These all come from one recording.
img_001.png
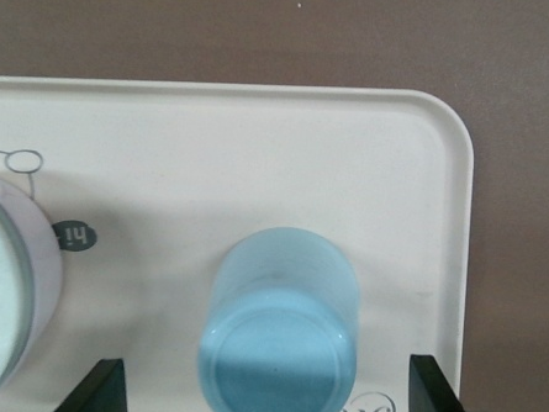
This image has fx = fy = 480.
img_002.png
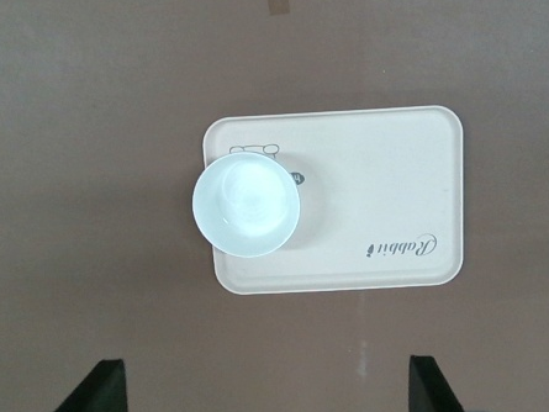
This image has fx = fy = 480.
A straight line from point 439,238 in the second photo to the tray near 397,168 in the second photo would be 0.104 m long.
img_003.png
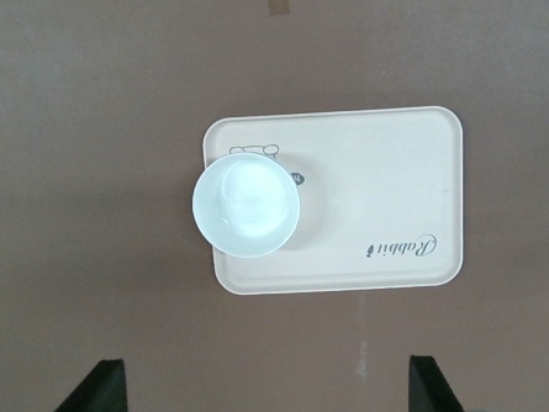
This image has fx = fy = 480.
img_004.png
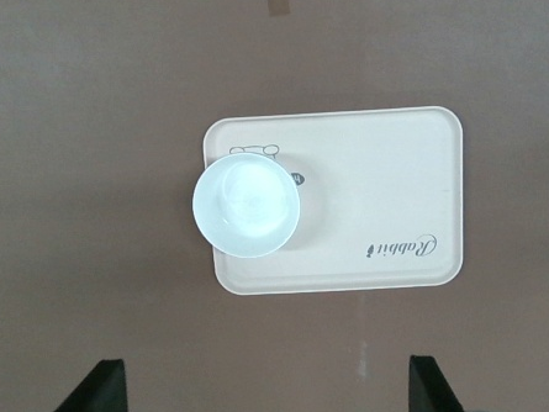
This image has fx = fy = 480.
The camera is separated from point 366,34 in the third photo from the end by 0.536 m.
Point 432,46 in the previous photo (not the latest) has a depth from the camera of 0.533 m.
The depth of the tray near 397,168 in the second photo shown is 0.566 m.
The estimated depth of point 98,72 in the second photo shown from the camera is 0.570 m.
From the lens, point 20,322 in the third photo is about 0.650 m away.
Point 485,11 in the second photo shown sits 0.520 m from the camera.
